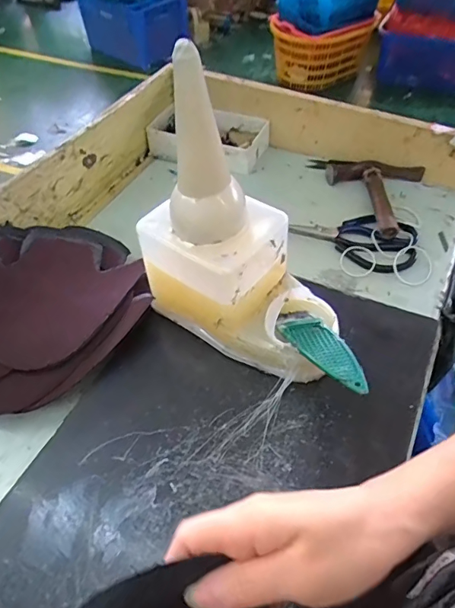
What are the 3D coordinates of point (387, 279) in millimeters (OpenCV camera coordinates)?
(200, -31, 556)

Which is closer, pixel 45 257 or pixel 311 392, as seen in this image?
pixel 311 392

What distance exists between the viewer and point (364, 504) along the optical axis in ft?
0.738

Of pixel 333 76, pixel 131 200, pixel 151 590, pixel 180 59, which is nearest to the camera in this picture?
pixel 151 590

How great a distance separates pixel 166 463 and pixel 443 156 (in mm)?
561

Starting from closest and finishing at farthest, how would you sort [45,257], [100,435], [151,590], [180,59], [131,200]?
[151,590], [180,59], [100,435], [45,257], [131,200]

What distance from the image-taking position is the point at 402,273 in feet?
1.837

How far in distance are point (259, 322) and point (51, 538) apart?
0.258 meters

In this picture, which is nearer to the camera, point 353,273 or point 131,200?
point 353,273

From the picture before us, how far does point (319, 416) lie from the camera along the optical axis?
0.419 metres

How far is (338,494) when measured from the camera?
0.772ft

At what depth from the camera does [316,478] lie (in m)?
0.385

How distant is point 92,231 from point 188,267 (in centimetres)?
23.3

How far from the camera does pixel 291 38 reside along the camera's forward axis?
7.399ft

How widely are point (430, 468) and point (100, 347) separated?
0.324 m

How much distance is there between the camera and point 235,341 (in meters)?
0.436

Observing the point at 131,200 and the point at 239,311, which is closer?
the point at 239,311

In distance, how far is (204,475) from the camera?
15.34 inches

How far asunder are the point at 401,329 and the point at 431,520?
0.276m

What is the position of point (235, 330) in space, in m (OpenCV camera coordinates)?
(0.008, 0.025, 0.427)

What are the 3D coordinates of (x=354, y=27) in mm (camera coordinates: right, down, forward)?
(697, -1521, 2446)

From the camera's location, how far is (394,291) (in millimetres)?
546

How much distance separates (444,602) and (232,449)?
201 millimetres
